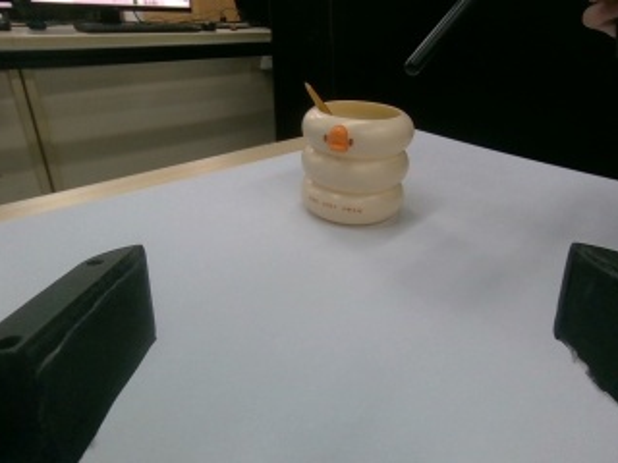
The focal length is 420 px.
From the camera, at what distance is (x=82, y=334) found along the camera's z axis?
0.211 feet

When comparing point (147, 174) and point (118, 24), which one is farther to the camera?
point (118, 24)

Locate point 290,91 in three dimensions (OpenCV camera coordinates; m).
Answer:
(-0.064, -0.490, 1.466)

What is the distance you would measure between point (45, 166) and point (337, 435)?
1481mm

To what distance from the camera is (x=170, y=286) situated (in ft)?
0.99

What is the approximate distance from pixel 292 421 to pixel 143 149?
5.070ft

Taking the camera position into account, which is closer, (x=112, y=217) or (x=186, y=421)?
(x=186, y=421)

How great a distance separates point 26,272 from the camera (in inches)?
12.17

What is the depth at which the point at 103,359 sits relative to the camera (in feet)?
0.23

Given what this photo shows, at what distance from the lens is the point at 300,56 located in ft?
4.72

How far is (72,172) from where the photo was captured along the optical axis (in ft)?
4.69

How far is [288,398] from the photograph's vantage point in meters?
0.22

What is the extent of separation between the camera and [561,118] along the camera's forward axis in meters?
0.94

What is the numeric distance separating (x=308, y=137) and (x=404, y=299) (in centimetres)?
16.9

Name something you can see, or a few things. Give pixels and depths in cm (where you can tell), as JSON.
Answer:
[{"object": "wooden stick", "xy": [317, 97]}, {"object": "cup", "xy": [358, 163], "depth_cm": 36.2}]

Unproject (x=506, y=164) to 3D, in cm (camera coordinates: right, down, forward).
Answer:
(27.1, -9.1, 57.0)

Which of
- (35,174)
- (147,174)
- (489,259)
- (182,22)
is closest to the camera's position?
(489,259)

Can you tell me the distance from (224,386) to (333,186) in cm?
20.7
